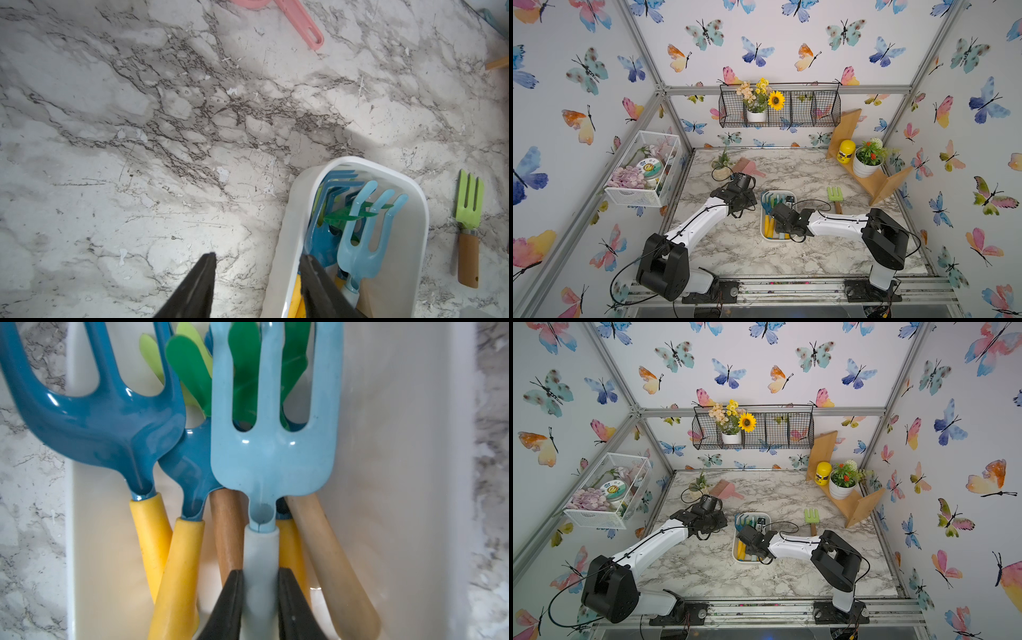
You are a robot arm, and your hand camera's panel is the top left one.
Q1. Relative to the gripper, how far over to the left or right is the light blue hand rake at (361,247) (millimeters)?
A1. Right: 109 millimeters.

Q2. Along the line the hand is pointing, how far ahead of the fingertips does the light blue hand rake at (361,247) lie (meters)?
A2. 0.066 meters.

